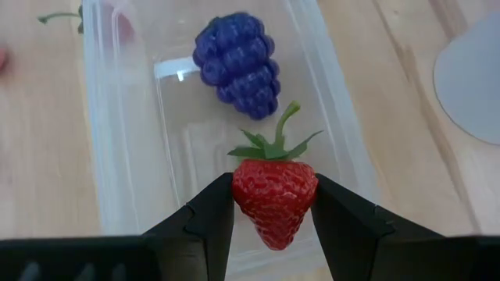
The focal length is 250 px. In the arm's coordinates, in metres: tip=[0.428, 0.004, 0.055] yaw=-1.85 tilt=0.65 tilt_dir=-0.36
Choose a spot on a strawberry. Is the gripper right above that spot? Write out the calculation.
Strawberry: at (274, 197)
Going straight down, the gripper lands at: (275, 187)
Error right in the image ≈ -0.003 m
Error up in the image ≈ -0.006 m
Image right, in the arm's axes = (cos(yaw), sin(yaw)) = (cos(-1.85), sin(-1.85)) = (-0.276, -0.961)
Image up, in the arm's axes = (-sin(yaw), cos(yaw)) = (0.961, -0.276)
Move = error right * image right + error up * image up = -0.003 * (-0.276, -0.961) + (-0.006) * (0.961, -0.276) = (-0.005, 0.005) m
New position = tip + move = (0.428, 0.004) + (-0.005, 0.005) = (0.423, 0.009) m
Distance to move = sqrt((-0.005)^2 + 0.005^2) = 0.007 m
Lined up (within 0.02 m)? 0.007 < 0.02, so yes
